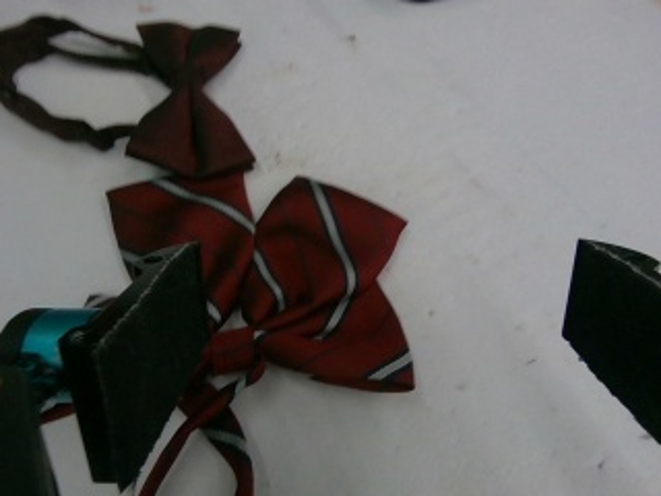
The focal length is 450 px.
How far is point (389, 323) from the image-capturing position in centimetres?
18.2

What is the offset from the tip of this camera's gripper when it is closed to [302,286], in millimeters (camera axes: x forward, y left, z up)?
(74, 23, -9)

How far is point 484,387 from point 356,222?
3.45 inches

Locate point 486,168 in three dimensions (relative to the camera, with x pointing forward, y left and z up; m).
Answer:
(0.239, -0.084, 0.043)

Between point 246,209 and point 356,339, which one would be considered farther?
point 246,209

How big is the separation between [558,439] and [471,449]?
35 millimetres

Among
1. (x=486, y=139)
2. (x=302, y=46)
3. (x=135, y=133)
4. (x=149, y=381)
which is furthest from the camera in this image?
(x=302, y=46)

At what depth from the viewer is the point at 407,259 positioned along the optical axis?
206mm

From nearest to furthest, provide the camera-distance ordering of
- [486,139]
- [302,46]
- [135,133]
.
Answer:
1. [135,133]
2. [486,139]
3. [302,46]

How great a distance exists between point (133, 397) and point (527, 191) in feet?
0.71

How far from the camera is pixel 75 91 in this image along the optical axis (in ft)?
0.82

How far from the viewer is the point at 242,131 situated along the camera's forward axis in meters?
0.24

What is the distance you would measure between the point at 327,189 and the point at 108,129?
11.6 centimetres

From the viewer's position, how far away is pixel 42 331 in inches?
2.88

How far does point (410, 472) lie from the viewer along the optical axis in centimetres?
16.0

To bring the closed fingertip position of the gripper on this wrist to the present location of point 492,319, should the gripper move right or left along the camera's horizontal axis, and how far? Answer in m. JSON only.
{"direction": "right", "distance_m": 0.059}

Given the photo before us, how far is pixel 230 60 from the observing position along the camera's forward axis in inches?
10.66

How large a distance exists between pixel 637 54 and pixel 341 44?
20.5cm

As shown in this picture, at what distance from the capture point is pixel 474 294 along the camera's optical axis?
19.8cm

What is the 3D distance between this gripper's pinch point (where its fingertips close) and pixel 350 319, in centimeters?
7.4

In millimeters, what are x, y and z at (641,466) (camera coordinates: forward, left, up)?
(164, -116, -82)

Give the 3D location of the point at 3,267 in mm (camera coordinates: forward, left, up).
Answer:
(192, 139, -8)

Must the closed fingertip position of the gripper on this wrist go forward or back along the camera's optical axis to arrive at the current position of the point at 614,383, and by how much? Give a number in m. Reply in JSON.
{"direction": "back", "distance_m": 0.025}

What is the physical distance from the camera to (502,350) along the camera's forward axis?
7.30 inches

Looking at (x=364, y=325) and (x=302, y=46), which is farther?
(x=302, y=46)

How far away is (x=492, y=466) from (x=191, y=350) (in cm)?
12.6

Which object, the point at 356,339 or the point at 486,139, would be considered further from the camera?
the point at 486,139
